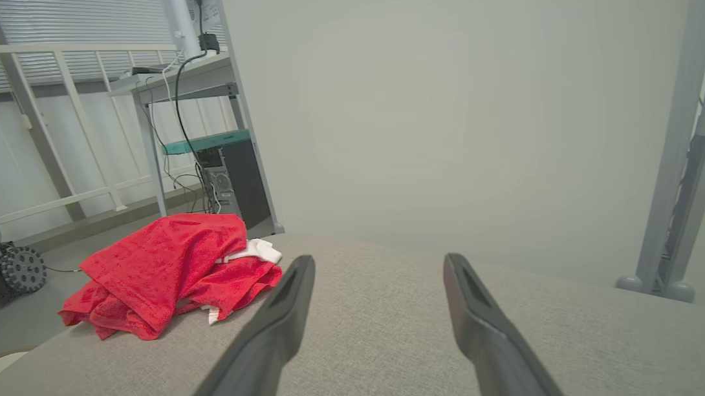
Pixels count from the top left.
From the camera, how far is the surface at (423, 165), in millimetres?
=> 688
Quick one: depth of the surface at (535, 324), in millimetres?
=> 264
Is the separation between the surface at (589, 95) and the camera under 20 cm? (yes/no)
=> No.
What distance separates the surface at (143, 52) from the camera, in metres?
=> 2.064
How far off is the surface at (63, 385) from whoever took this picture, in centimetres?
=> 30.1
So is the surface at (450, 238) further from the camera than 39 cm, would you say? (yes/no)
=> Yes.
